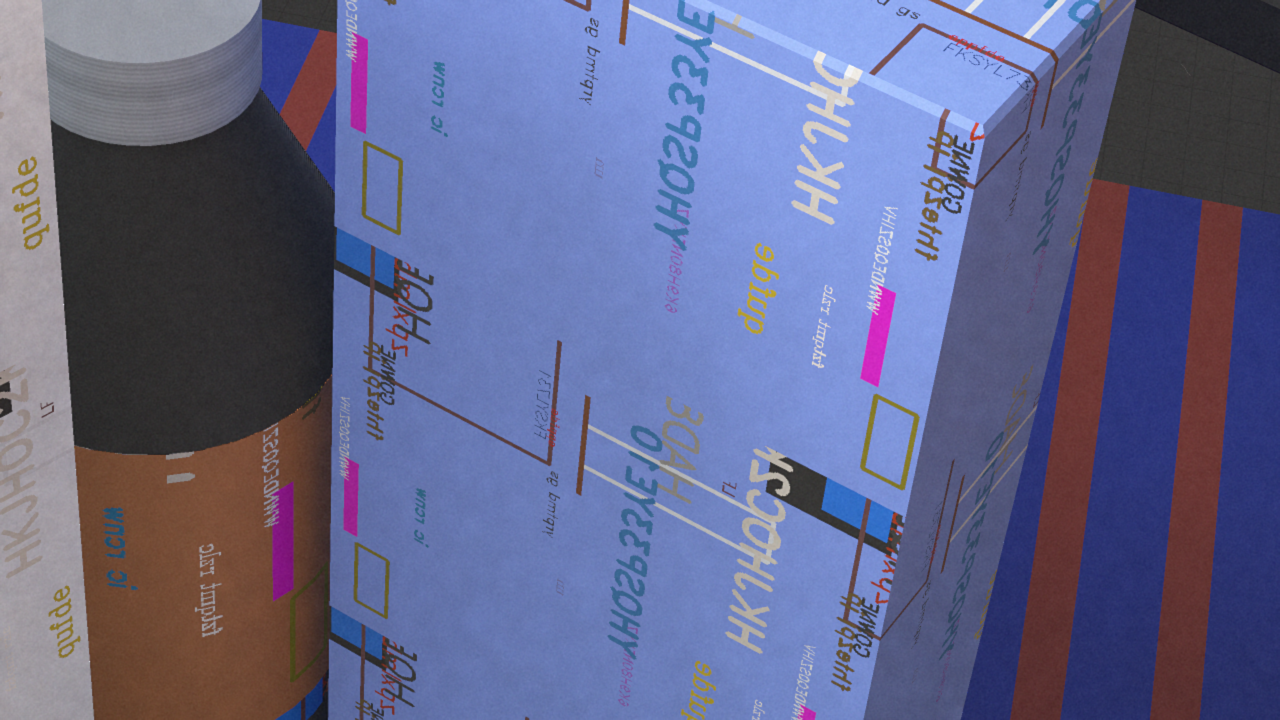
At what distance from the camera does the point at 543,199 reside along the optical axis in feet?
1.123

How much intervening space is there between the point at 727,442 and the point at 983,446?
1.25 inches

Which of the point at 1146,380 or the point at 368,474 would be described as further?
the point at 1146,380

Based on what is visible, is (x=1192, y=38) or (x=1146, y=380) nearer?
(x=1146, y=380)

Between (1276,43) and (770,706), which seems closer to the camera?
(770,706)

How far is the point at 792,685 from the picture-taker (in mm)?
367

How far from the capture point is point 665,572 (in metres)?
0.369

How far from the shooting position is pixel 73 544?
0.336m

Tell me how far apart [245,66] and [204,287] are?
0.029m

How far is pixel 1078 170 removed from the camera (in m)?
0.337

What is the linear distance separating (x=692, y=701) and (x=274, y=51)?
24.1cm

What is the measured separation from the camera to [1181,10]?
0.452 meters

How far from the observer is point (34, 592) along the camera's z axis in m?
0.336

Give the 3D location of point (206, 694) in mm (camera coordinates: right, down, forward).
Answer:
(-62, 48, 422)

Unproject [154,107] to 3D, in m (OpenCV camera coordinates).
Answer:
(-0.060, -0.031, 0.362)

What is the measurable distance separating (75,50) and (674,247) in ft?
0.262

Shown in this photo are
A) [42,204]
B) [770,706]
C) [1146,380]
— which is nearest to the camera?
[42,204]

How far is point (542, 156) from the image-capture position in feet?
1.110

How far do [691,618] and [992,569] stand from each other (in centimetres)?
4.4

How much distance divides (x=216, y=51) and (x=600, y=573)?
82 mm

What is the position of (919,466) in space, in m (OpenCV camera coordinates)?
(0.032, 0.012, 0.334)

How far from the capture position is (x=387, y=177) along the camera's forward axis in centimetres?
35.6

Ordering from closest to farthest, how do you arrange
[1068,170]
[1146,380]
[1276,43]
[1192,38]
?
1. [1068,170]
2. [1276,43]
3. [1146,380]
4. [1192,38]
